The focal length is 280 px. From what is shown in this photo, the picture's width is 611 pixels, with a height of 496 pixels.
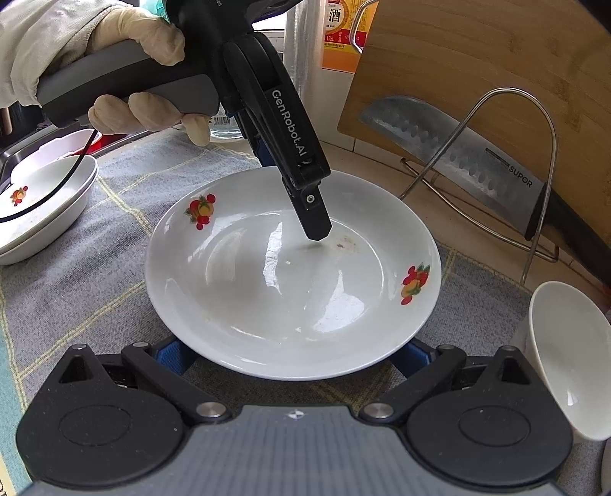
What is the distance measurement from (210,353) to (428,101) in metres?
0.25

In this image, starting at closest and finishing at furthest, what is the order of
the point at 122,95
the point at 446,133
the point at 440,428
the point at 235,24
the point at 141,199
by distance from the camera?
the point at 440,428 < the point at 235,24 < the point at 122,95 < the point at 446,133 < the point at 141,199

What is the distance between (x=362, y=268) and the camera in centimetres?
17.3

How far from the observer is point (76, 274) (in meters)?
0.17

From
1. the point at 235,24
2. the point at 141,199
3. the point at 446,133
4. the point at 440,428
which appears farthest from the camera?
the point at 141,199

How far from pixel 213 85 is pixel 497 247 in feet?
0.90

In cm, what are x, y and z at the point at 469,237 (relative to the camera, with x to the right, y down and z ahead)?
(16.3, -2.3, 23.2)

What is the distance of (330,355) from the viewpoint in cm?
11.8

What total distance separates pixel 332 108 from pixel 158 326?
33.5 cm

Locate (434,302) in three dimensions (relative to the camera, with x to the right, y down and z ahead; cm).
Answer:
(6.4, 1.9, 12.0)

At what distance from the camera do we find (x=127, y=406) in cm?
5.0

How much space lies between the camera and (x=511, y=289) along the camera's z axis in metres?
0.19

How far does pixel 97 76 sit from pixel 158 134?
1.062ft

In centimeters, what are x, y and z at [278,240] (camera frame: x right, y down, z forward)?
(-1.1, -1.4, 18.8)

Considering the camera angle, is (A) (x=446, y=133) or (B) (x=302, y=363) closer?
(B) (x=302, y=363)

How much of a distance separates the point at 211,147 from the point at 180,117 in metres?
0.20

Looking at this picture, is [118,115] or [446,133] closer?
[118,115]

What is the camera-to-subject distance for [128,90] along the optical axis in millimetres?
125

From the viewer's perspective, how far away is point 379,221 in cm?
18.8

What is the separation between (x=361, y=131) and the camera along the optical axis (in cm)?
24.6

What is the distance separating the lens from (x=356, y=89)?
0.23 m

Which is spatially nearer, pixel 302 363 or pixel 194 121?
pixel 302 363

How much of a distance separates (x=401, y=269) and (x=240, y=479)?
0.487 ft
